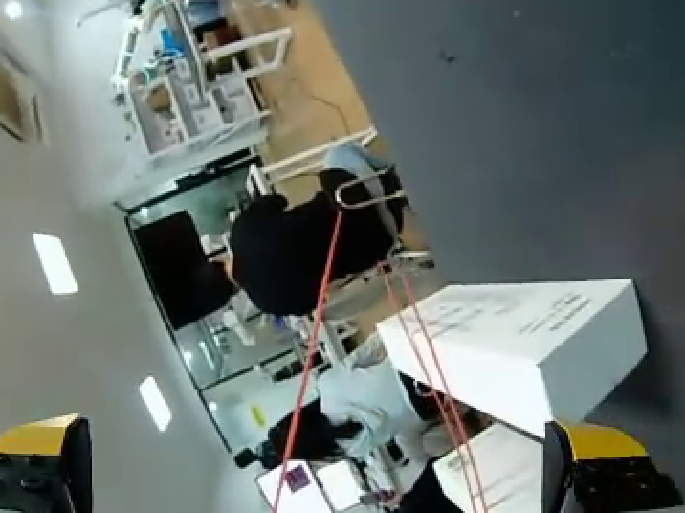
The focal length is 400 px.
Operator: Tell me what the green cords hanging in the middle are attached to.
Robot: The cords are actually red, and they run up to a thin metal loop.
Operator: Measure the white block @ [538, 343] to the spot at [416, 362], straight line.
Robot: 18 cm
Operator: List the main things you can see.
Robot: White boxes, red cords, metal loop, gripper jaws, people, desks, monitor, ceiling lights
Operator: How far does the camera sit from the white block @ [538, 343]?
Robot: 23 cm
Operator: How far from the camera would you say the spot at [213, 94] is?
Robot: 426 cm
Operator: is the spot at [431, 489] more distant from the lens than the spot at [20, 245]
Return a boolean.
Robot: False
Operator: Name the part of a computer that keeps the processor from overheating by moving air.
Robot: The cooling fan
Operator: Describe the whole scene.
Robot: The view is tilted and shows a bright indoor workspace with people, desks and equipment in the background. White boxes rest against a dark grey surface on the right, and red cords hang from a metal loop near the middle. Two black and yellow gripper jaws show at the lower corners.
